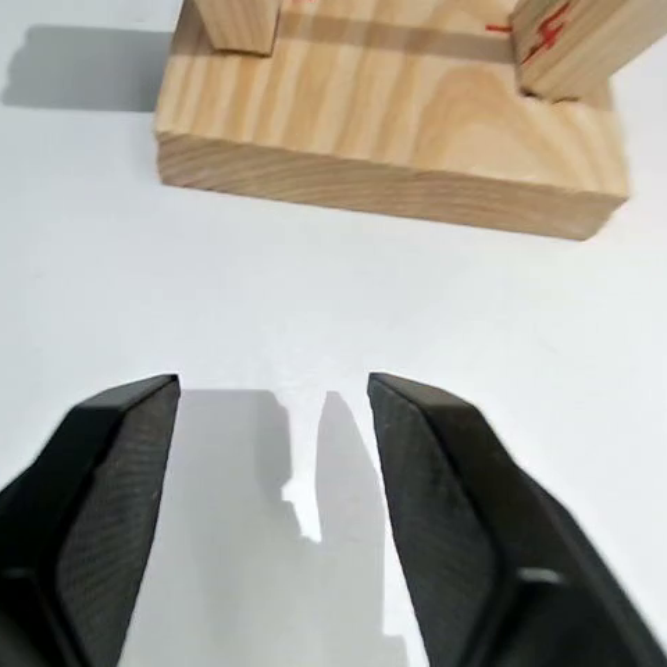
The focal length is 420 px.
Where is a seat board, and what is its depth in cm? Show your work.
Position in the image: (385, 154)
Opposite edges: (166, 70), (618, 130)
Size in the image = sqrt((618 - 166)^2 + (130 - 70)^2) = 456 px
Actual size: about 15.1 cm
Distance = focal length * actual size / size in the image = 420 * 15.1 / 456 = 13.9 cm
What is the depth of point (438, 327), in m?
0.139
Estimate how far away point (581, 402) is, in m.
0.133
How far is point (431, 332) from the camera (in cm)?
13.8
